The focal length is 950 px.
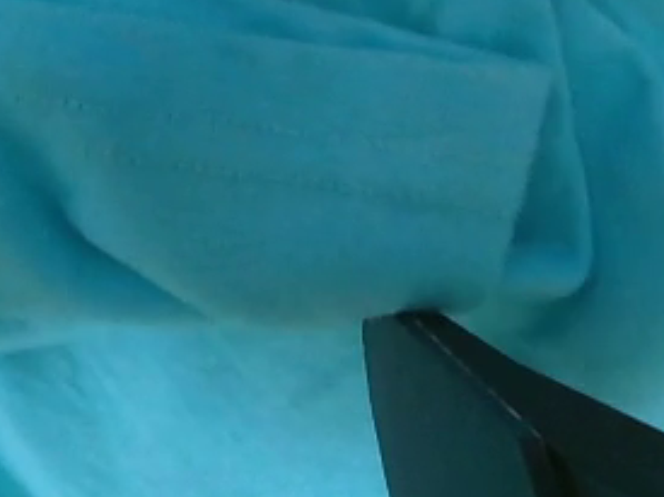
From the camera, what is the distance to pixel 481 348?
12.2 cm

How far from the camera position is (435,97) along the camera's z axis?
0.419ft

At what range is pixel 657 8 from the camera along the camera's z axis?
131 mm

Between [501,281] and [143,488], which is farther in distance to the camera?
[143,488]

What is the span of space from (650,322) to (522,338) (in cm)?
1.7

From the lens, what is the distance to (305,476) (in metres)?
0.167

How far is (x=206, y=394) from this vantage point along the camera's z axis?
0.530ft

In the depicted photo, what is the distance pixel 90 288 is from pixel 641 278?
0.260 ft

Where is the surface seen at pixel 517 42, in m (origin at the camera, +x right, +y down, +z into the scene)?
(0.024, -0.027, 0.128)

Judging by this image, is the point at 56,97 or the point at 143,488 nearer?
the point at 56,97

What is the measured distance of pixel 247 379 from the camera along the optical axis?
6.29 inches

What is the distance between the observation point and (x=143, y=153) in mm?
131

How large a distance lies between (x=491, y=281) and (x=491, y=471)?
4.0 centimetres

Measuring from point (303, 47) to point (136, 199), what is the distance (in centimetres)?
3.2

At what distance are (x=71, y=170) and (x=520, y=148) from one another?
62 millimetres

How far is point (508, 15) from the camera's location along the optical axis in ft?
0.417

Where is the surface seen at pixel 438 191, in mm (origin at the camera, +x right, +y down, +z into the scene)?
(14, -8, 132)

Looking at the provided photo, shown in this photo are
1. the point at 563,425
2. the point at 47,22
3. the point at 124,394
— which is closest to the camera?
the point at 563,425

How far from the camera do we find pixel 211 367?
0.160m

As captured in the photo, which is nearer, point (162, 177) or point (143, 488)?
point (162, 177)

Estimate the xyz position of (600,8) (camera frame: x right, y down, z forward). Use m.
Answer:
(0.035, -0.032, 0.133)

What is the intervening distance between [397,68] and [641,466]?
61 millimetres

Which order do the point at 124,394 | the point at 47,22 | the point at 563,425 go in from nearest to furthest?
the point at 563,425
the point at 47,22
the point at 124,394
